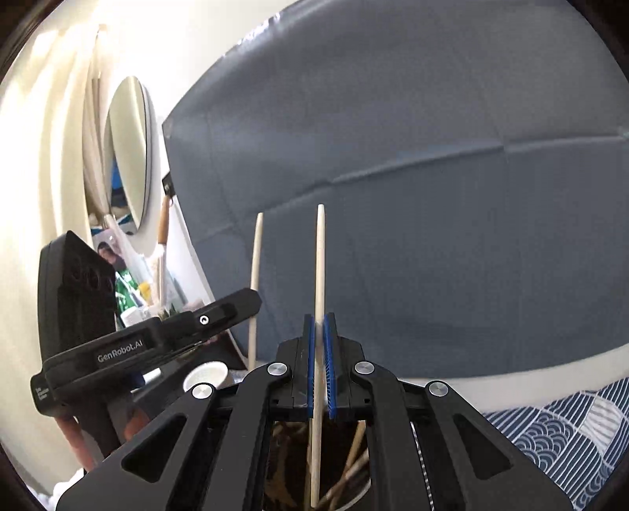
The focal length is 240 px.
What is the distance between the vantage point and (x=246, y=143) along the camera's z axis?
0.331 metres

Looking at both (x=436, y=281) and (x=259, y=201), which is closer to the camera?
(x=436, y=281)

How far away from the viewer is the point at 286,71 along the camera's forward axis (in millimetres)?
254

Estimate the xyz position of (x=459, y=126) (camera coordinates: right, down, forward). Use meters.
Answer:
(0.150, -0.139, 0.187)

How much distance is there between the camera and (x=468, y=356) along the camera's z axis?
27.0 cm

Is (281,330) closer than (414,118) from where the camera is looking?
No

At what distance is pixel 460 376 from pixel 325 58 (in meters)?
0.478

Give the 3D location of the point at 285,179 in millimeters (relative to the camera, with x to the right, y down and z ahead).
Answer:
(-38, -112, 318)

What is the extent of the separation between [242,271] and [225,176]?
0.175 m

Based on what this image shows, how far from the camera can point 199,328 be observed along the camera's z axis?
11.7cm

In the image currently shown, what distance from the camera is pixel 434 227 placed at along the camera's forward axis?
0.794 ft

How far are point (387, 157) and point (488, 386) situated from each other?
13.68 inches

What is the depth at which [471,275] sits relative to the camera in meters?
0.236

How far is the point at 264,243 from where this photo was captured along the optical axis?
0.382 metres

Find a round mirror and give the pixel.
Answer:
(130, 153)

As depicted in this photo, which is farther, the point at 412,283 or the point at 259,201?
the point at 259,201

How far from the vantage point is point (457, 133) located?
0.191m

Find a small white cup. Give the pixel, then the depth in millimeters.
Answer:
(206,374), 409 millimeters

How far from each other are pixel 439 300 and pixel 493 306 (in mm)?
74
